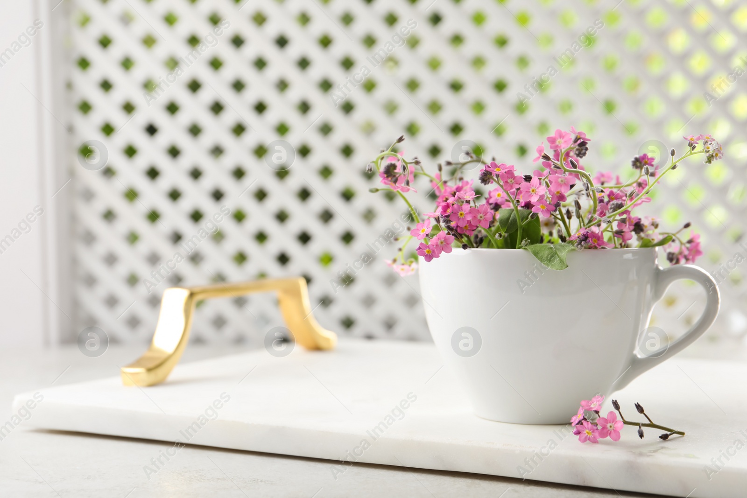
> Give an estimate of the overall length of the pink flower cluster at (542, 198). Give it in cm. Leave out the unit.
13.2
> What does the white ceramic cup measure lengthwise? Give it in cm. Leave out the unit.
10.7
> distance camera the white ceramic cup
Give it in cm. Leave out the unit.
39.8
